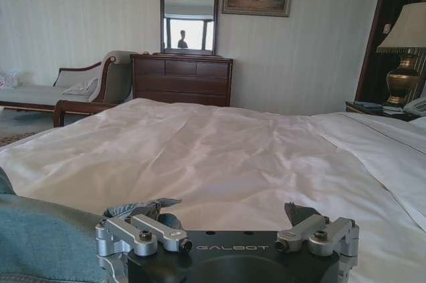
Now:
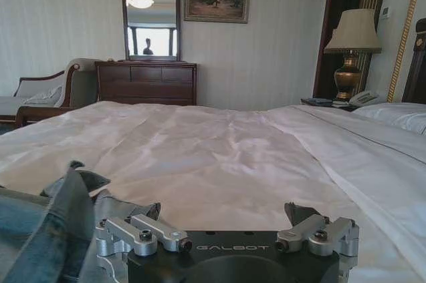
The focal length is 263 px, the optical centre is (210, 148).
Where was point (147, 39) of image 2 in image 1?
[182, 31]
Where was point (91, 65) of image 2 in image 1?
[127, 57]
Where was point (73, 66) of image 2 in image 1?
[110, 58]
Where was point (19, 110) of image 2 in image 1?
[58, 104]
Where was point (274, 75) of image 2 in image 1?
[314, 73]
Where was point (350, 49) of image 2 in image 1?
[409, 49]
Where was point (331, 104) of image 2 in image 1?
[382, 110]
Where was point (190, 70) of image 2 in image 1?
[225, 65]
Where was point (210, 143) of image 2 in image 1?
[259, 160]
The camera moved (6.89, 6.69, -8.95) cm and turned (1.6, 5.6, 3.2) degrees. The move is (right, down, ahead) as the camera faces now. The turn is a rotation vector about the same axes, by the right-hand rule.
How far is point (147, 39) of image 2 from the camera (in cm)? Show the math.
In image 1: (182, 31)
Lens distortion: small
With the camera's turn undone = (182, 31) rotated by (-1.6, -5.6, -3.2) degrees = (150, 40)
Disparity in x = 150 - 147 = 3 px, too small to triangulate
Depth ≈ 332.7 cm
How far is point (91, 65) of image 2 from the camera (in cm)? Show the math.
In image 1: (127, 57)
Lens distortion: small
With the camera's turn undone = (127, 57) rotated by (-1.6, -5.6, -3.2) degrees = (94, 68)
Disparity in x = 94 - 91 = 3 px, too small to triangulate
Depth ≈ 295.5 cm
